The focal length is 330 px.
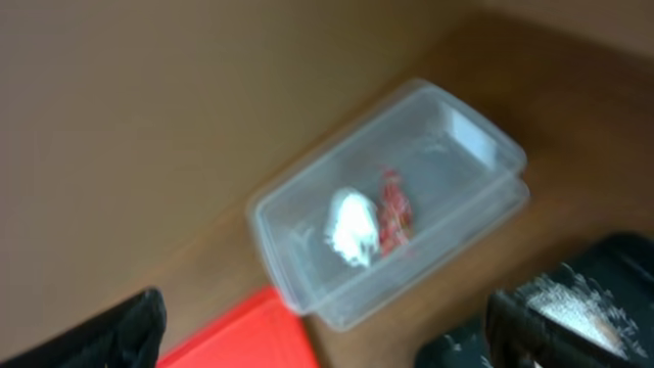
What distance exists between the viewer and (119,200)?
21.63 inches

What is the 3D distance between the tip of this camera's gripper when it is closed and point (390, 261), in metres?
0.29

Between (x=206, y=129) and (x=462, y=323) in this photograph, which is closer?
(x=462, y=323)

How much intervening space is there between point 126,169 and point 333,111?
369 mm

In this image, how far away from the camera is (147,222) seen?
0.60 meters

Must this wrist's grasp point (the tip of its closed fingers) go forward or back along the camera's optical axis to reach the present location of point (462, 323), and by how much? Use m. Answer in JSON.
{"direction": "forward", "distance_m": 0.288}

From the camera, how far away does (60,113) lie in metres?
0.43

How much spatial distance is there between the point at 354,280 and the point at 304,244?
0.18 metres

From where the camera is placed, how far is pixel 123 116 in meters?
0.47

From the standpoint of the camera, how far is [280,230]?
0.50 m

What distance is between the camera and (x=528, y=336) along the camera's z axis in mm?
74

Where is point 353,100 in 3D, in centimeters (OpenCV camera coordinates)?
(5.6, -15.8, 64.0)

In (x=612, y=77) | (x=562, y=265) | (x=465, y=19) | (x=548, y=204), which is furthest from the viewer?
(x=465, y=19)

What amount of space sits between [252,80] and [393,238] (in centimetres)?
32.5

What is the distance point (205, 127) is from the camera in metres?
0.54

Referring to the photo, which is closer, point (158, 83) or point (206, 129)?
point (158, 83)

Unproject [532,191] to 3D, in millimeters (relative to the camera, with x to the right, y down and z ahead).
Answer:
(271, 11, 427)

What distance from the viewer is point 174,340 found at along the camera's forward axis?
0.55m

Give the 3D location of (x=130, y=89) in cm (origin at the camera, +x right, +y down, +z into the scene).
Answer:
(-26.6, -12.8, 45.2)

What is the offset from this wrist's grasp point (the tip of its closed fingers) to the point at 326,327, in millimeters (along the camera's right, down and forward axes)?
(4, 163, 356)

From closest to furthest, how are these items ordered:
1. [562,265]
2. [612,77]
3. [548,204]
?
[562,265], [548,204], [612,77]

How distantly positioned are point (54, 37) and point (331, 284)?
18.19 inches

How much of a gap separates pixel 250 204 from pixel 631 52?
0.64 metres

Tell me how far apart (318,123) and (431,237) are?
0.34 meters

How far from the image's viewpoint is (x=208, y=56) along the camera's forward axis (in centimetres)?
47.3

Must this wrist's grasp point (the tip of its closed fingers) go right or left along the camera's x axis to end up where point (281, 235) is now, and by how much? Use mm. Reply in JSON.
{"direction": "left", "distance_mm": 63}

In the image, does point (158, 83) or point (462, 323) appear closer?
point (462, 323)
